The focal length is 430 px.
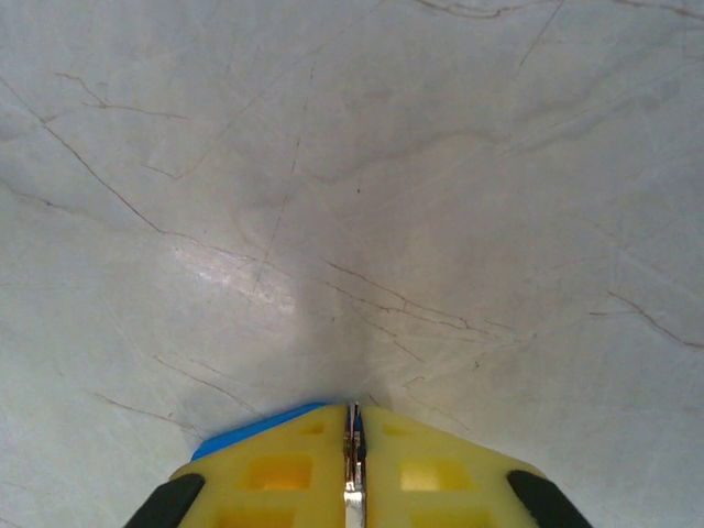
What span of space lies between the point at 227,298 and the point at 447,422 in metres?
0.06

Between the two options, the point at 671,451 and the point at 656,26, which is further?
the point at 671,451

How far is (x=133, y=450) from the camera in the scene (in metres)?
0.11

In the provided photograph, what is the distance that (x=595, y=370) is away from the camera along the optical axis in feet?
0.28

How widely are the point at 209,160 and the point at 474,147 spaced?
0.05m

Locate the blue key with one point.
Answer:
[252, 430]

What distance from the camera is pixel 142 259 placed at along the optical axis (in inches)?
3.65

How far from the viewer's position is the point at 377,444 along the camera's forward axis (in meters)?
0.07

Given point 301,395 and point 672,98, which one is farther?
point 301,395

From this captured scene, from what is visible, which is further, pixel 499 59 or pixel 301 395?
pixel 301 395

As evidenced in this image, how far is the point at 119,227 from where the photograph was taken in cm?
9.1

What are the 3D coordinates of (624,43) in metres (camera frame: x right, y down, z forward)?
(0.043, -0.035, 0.067)

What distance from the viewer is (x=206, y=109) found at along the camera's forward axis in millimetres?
80

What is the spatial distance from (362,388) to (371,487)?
0.03 m

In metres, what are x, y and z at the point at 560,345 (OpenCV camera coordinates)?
(0.042, 0.016, 0.085)

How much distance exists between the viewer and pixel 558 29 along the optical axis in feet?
0.22

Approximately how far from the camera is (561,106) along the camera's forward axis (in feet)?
0.23

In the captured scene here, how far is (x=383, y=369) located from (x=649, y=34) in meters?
0.07
